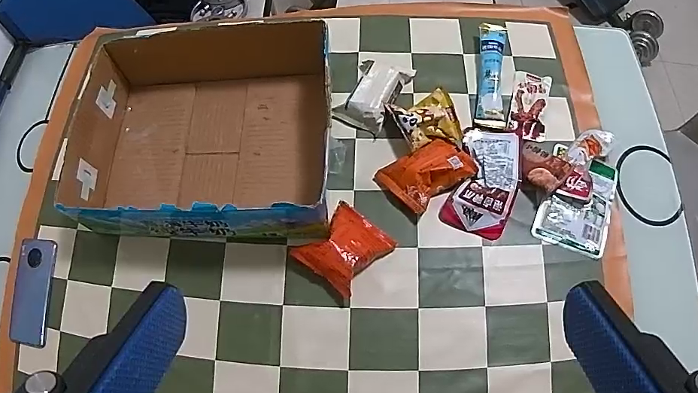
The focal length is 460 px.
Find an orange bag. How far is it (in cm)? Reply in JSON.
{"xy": [344, 248], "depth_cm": 49.1}
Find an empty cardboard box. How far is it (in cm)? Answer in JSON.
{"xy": [212, 128], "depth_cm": 59.6}
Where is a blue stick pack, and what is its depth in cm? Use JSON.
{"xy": [492, 71], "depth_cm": 62.0}
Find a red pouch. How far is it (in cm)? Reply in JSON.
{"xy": [479, 203], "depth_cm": 52.7}
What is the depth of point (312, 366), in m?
0.46
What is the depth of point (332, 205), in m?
0.55
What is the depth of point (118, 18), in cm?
92.0
